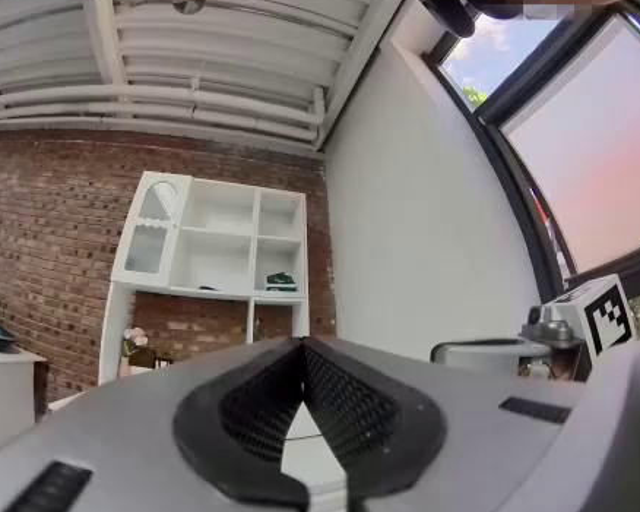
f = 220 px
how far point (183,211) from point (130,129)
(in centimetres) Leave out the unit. 128.8
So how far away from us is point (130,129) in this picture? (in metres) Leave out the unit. 1.362
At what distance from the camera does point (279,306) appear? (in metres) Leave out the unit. 1.461
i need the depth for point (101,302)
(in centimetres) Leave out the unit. 102.8
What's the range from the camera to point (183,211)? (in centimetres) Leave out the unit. 108.5
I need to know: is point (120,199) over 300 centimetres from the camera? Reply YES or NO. NO
